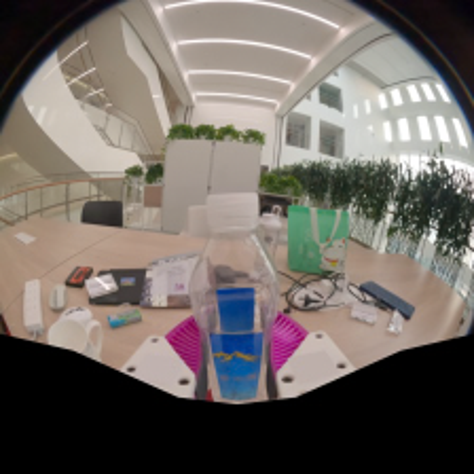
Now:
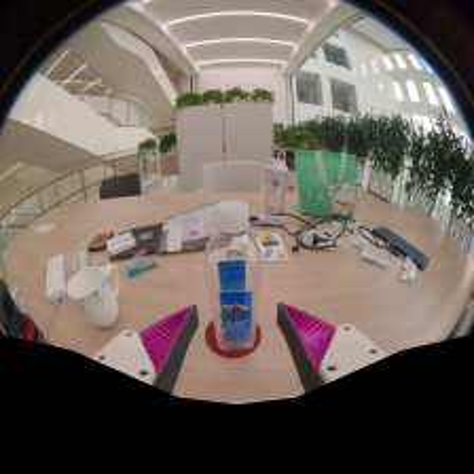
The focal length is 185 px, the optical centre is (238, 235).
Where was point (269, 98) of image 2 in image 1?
[260, 140]
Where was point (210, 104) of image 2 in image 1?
[201, 140]
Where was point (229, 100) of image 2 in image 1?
[221, 138]
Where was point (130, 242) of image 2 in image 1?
[110, 286]
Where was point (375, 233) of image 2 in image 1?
[362, 289]
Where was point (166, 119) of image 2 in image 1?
[156, 148]
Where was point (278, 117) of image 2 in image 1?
[265, 159]
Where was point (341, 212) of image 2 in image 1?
[330, 269]
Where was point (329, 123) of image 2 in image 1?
[314, 168]
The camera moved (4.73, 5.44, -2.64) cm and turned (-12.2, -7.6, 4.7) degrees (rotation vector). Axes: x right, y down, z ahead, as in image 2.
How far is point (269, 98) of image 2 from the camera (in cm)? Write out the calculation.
Same point in image 1: (260, 140)
Lens distortion: too large to triangulate
Depth by eye ≈ 236.5 cm
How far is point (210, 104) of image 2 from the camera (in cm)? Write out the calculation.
Same point in image 1: (201, 140)
Lens distortion: too large to triangulate
Depth by eye ≈ 236.4 cm
